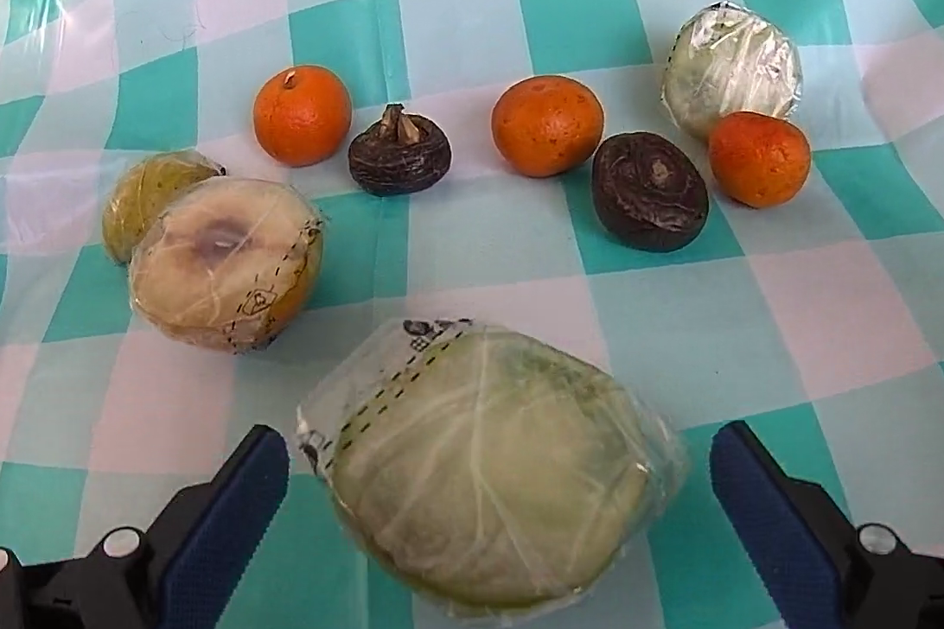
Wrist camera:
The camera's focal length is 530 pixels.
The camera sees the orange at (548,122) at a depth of 18.1 cm.
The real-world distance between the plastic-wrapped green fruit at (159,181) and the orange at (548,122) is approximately 15.8 cm.
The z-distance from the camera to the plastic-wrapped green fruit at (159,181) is 18.4 cm.
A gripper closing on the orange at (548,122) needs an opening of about 4.1 cm.
